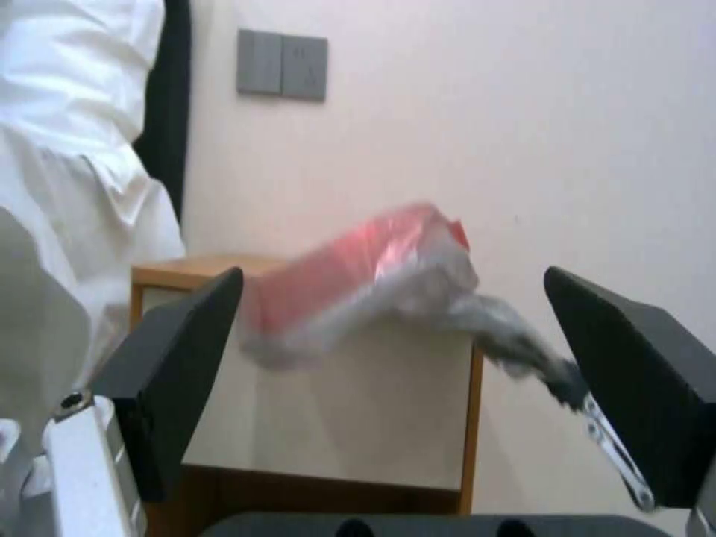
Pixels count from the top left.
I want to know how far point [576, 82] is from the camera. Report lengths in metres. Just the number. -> 0.725
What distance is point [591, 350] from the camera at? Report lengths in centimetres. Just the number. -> 9.7
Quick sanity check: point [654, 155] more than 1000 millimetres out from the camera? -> no
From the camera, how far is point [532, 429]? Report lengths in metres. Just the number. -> 0.757
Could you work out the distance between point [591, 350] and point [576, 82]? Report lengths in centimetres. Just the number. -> 78.8
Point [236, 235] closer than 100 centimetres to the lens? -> yes
